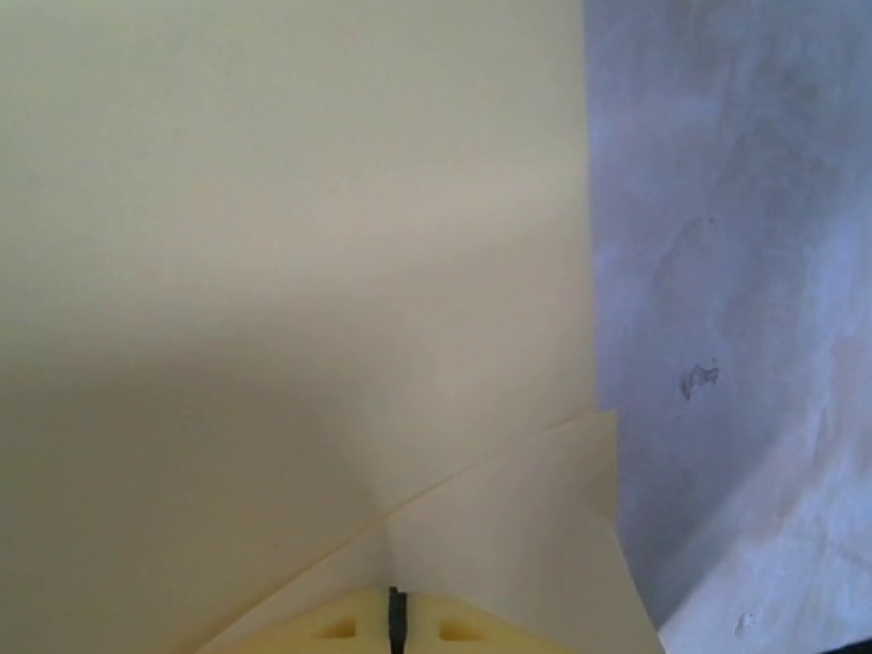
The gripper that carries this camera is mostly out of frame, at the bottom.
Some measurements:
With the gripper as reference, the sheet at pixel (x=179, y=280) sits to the left.
